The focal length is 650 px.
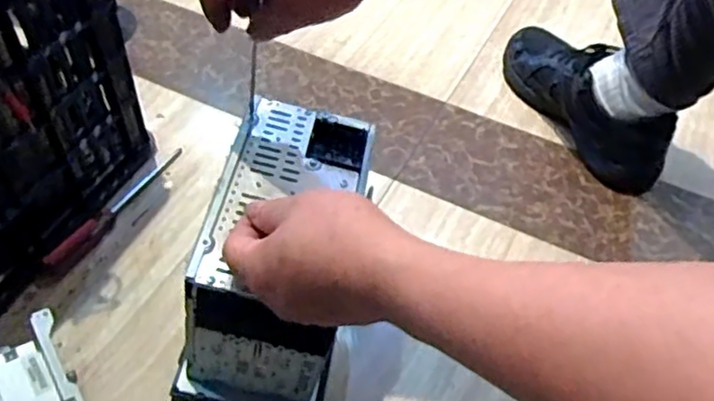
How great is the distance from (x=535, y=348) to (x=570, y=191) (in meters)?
0.524

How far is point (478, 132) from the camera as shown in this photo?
31.55 inches

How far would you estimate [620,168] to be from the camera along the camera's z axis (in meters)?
0.723

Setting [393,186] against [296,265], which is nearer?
[296,265]

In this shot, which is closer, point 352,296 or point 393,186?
point 352,296

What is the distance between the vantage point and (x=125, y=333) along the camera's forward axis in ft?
2.036

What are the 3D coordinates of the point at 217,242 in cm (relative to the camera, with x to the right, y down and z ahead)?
(-9.3, 2.8, 43.3)

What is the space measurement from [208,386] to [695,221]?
0.541 m

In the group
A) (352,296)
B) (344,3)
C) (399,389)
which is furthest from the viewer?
(399,389)

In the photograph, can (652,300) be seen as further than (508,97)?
No

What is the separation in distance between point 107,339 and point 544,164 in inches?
20.22

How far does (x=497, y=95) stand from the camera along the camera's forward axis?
0.850 m

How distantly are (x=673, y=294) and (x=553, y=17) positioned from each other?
0.801 m

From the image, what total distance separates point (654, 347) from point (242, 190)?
309mm

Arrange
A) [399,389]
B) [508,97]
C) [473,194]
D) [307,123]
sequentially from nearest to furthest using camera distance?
1. [307,123]
2. [399,389]
3. [473,194]
4. [508,97]

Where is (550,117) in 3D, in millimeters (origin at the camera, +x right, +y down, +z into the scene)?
(244, -105, 823)

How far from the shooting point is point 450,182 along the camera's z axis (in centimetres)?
74.4

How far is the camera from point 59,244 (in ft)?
2.179

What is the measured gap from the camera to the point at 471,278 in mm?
287

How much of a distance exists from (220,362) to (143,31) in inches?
23.24

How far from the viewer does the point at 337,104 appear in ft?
2.691

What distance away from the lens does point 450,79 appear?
0.869 metres

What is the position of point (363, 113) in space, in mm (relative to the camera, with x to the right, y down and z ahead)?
(8, -108, 814)
